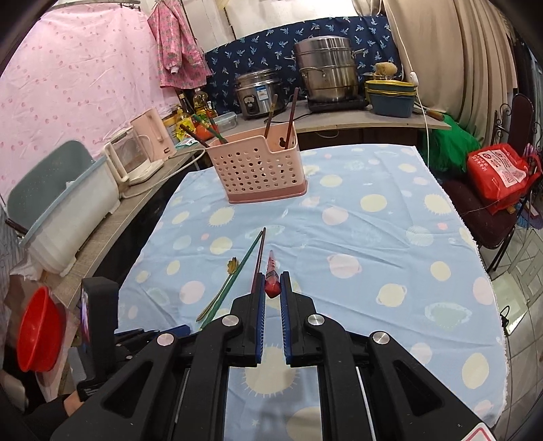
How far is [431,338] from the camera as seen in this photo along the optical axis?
166 millimetres

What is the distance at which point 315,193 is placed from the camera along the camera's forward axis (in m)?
0.43

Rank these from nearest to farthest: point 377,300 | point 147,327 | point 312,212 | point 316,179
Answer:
point 377,300 → point 147,327 → point 312,212 → point 316,179

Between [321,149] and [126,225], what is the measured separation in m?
0.60

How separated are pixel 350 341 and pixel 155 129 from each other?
3.010 ft

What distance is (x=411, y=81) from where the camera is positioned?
0.52 m

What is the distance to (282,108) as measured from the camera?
0.99 metres

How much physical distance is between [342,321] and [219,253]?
0.24 m

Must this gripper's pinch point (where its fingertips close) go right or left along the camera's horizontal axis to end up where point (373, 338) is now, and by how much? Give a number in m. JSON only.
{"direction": "right", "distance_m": 0.034}

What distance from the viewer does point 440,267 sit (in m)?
0.23

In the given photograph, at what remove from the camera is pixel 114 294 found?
0.13m

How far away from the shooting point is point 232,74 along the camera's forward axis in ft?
3.46

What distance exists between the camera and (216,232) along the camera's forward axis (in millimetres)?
421

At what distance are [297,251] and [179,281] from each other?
0.703 feet

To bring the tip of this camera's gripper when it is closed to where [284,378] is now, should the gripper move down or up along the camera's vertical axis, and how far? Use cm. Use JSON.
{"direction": "down", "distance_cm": 13.0}

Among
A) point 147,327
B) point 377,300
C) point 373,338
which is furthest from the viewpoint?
point 147,327

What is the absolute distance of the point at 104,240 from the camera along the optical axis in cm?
42.8

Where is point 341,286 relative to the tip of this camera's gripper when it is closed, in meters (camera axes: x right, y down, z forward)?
(0.088, 0.040, 0.130)

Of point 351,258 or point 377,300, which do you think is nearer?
point 377,300

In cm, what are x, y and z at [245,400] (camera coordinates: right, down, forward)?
(-3.1, 19.4, 17.6)

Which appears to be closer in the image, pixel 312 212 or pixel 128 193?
pixel 312 212

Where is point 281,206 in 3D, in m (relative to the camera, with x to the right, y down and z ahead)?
(0.016, -0.044, 0.425)

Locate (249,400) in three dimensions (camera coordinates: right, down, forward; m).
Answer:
(-0.027, 0.193, 0.176)

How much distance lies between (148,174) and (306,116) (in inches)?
27.52

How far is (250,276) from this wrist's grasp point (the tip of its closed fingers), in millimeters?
191

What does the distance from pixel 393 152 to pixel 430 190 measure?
20.1 centimetres
